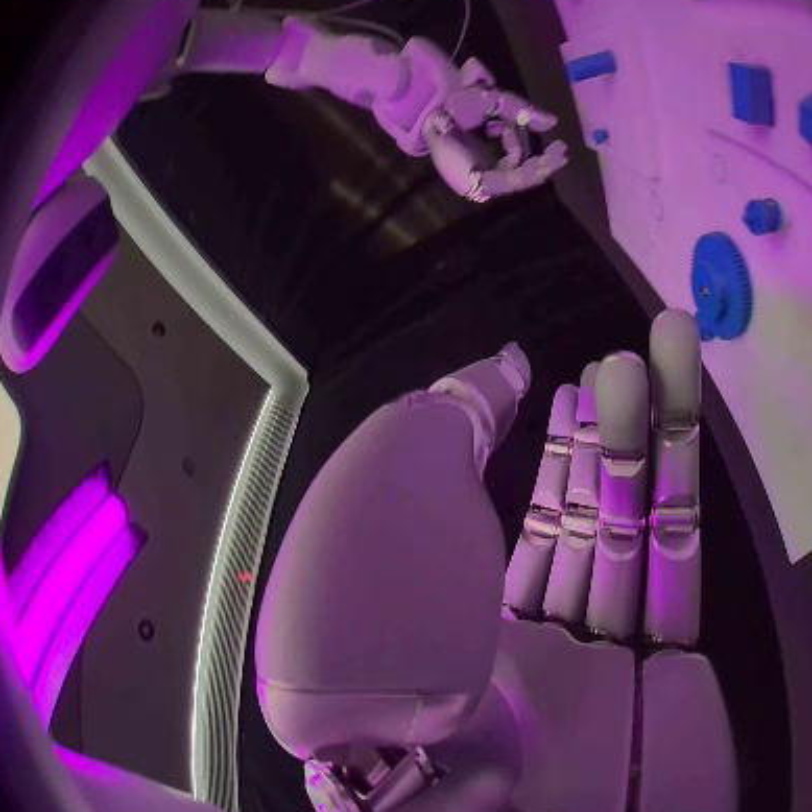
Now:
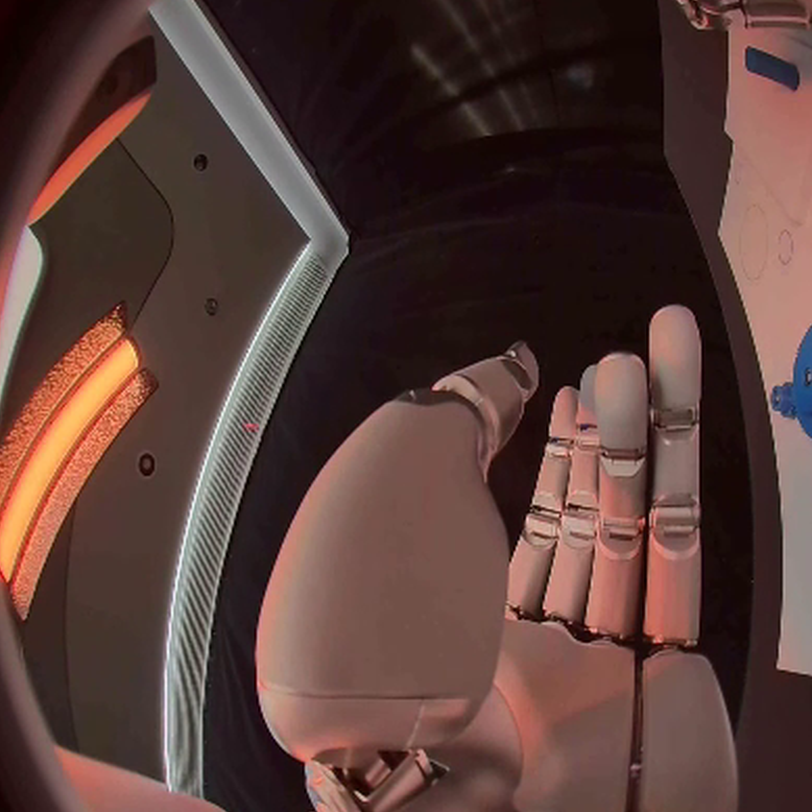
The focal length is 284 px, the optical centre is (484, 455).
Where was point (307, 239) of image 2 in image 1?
[268, 385]
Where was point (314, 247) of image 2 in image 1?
[276, 392]
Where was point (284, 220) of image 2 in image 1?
[244, 372]
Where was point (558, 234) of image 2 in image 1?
[492, 308]
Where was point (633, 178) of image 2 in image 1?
[546, 230]
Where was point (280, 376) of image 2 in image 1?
[265, 521]
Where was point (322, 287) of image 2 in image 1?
[290, 427]
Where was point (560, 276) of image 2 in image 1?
[502, 344]
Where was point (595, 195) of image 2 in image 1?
[517, 259]
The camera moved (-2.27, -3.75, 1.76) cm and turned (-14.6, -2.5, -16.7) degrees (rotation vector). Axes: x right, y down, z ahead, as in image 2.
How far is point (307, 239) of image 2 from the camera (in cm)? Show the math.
In image 1: (268, 385)
Lens distortion: too large to triangulate
Depth by eye ≈ 129.8 cm
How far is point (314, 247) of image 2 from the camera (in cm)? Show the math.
In image 1: (276, 392)
Lens distortion: too large to triangulate
Depth by eye ≈ 131.5 cm
